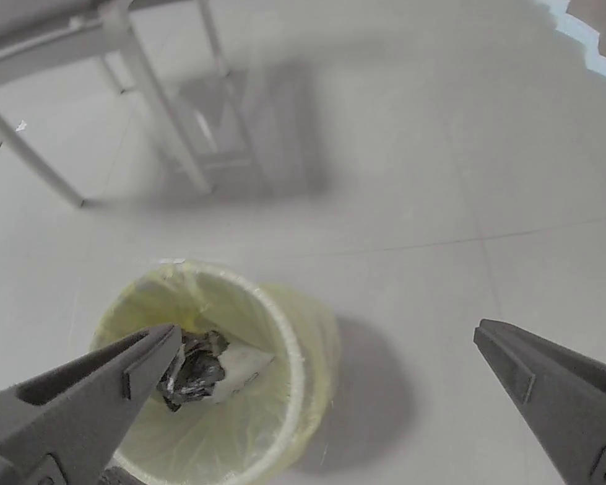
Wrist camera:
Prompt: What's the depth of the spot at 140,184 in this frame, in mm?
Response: 680 millimetres

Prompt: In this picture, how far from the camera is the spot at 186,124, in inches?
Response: 29.1 inches

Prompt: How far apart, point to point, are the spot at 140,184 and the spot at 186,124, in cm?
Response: 19.1 centimetres

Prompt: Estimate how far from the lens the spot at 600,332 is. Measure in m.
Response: 0.463 metres

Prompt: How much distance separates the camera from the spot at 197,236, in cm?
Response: 62.1 centimetres

